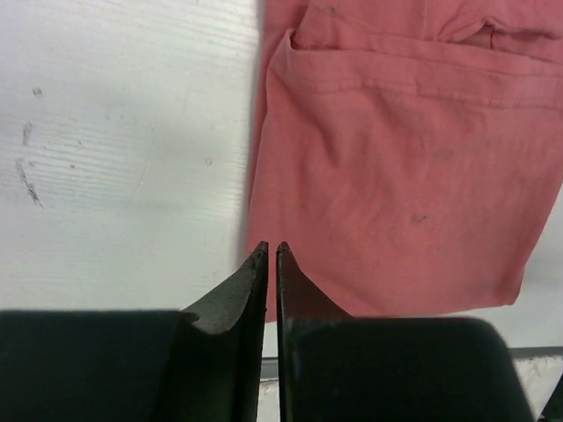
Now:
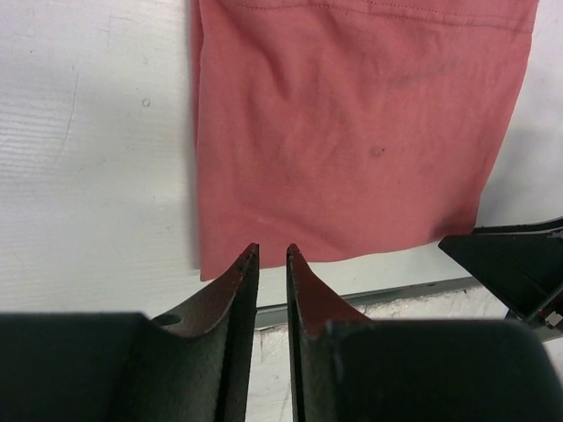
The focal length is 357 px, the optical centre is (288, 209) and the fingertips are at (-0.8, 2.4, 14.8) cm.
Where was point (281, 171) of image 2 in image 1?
[325, 231]
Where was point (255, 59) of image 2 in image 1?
[309, 132]
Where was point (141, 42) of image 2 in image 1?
[212, 111]
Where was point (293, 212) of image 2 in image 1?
[333, 270]
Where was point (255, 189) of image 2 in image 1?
[299, 246]
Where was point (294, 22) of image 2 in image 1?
[348, 102]
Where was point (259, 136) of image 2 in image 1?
[307, 198]
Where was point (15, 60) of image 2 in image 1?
[107, 123]
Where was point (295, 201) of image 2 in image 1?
[335, 260]
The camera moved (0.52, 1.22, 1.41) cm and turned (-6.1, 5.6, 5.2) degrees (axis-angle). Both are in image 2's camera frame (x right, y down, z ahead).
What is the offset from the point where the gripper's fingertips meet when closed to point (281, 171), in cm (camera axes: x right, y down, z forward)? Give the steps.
Same point in image 1: (325, 231)
Lens distortion: small
Corrected for the turn = (325, 231) rotated by (6.1, -5.6, -5.2) degrees = (290, 191)
Disparity in y = 191 - 171 = 20 px
Pixels from centre = 191 - 209 = -18 px
Depth = (focal length × move down - pixels from centre × move ahead) / disparity = (357 × 1.22 - (-18) × 1.41) / 20 = (435.54 - (-25.38)) / 20 = 460.92 / 20 = 23.0 cm
Right of the camera = (x - centre x) × depth / focal length = (281 - 288) × 23.0 / 357 = -0.5 cm
Down from the camera = (y - centre y) × depth / focal length = (171 - 209) × 23.0 / 357 = -2.4 cm
Offset = (right, down, depth) - fingertips = (-0.5, -2.4, 23.0) - (-0.8, 2.4, 14.8) = (0.3, -4.8, 8.2) cm
Between the fingers? no
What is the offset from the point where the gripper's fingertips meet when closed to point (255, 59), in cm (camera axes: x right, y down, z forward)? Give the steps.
Same point in image 1: (309, 132)
Lens distortion: small
Corrected for the turn = (309, 132) rotated by (6.1, -5.6, -5.2) degrees = (265, 91)
Disparity in y = 91 - 59 = 32 px
Pixels from centre = 91 - 209 = -118 px
Depth = (focal length × move down - pixels from centre × move ahead) / disparity = (357 × 1.22 - (-118) × 1.41) / 32 = (435.54 - (-166.38)) / 32 = 601.92 / 32 = 18.8 cm
Right of the camera = (x - centre x) × depth / focal length = (255 - 288) × 18.8 / 357 = -1.7 cm
Down from the camera = (y - centre y) × depth / focal length = (59 - 209) × 18.8 / 357 = -7.9 cm
Offset = (right, down, depth) - fingertips = (-1.7, -7.9, 18.8) - (-0.8, 2.4, 14.8) = (-0.9, -10.3, 4.0) cm
Between the fingers? no
